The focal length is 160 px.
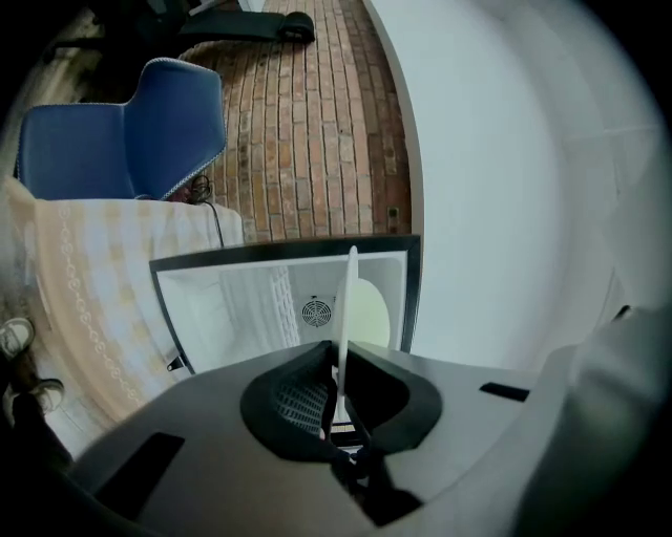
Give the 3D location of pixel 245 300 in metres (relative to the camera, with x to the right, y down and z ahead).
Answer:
(-0.258, 0.099, 0.414)

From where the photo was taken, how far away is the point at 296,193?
1.846 feet

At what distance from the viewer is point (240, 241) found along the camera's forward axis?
22.92 inches

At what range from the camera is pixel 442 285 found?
52.5 centimetres

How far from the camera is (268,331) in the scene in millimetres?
440

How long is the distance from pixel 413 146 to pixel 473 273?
53.1 cm

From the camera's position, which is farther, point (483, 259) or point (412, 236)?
point (483, 259)

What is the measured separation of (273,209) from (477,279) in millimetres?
870

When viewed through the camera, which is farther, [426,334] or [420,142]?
[426,334]

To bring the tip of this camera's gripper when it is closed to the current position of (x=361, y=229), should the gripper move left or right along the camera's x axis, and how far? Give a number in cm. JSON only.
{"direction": "right", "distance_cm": 9.3}

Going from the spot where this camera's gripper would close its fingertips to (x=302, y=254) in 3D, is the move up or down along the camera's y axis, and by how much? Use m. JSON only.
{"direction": "up", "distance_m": 0.068}

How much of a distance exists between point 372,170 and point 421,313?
580mm

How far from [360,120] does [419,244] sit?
0.634 meters

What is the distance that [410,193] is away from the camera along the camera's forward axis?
1.883 feet

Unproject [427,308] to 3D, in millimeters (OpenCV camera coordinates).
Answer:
(351, 164, 546)

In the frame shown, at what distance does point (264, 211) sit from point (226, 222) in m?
0.151

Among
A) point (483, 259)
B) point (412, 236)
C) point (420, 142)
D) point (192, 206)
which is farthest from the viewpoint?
point (483, 259)

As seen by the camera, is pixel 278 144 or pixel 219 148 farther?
pixel 278 144

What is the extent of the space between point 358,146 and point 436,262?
0.524m

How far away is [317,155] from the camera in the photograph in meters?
0.531

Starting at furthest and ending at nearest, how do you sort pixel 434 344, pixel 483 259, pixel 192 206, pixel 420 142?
pixel 434 344, pixel 483 259, pixel 420 142, pixel 192 206

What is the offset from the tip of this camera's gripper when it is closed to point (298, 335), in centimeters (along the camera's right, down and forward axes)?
(-11.8, 15.3, 33.4)

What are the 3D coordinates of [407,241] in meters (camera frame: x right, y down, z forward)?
(0.094, -0.032, 0.196)

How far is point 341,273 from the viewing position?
411 millimetres

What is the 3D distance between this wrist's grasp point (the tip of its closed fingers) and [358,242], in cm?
11.9

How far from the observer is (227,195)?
1.803ft

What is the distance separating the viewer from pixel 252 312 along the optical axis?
423 mm
